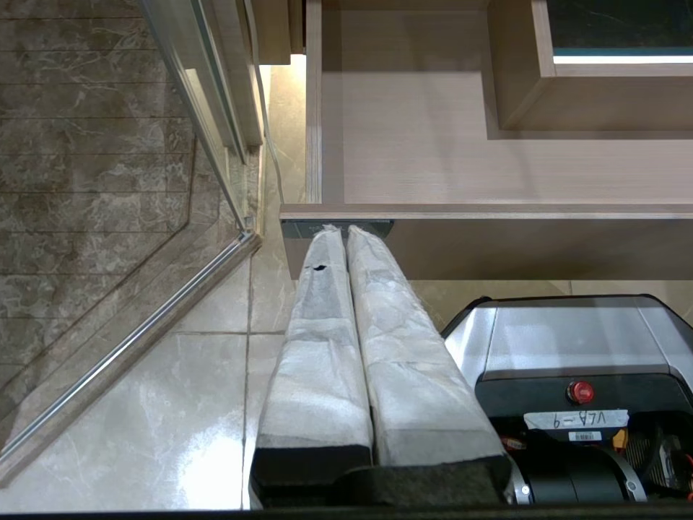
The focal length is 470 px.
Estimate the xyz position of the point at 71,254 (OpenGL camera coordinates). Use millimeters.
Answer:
(-433, 9, -703)

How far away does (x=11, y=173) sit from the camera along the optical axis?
0.723 meters

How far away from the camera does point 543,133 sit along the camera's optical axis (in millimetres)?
625

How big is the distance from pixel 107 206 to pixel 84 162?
91mm

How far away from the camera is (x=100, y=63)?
31.32 inches

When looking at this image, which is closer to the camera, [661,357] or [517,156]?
[661,357]

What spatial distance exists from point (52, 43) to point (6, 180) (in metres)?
0.268

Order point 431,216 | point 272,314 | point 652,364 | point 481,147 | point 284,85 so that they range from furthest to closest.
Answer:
point 284,85
point 272,314
point 481,147
point 652,364
point 431,216

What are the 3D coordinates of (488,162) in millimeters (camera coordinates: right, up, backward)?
(178, 124, -618)

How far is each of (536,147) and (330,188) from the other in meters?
0.275

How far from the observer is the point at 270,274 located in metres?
0.749

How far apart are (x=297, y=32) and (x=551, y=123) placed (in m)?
0.337

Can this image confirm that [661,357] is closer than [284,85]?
Yes

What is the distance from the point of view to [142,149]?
770 mm

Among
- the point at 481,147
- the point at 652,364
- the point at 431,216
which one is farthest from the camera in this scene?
the point at 481,147

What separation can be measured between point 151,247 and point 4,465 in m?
0.368

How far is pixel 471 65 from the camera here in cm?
63.3

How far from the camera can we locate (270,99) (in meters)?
0.825

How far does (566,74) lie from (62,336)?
73.3 centimetres

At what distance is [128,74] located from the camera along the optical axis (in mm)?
798

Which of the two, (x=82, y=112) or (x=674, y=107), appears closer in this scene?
(x=674, y=107)

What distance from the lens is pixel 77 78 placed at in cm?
78.3

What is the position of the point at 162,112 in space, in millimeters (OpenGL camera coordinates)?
(-320, 257, -792)
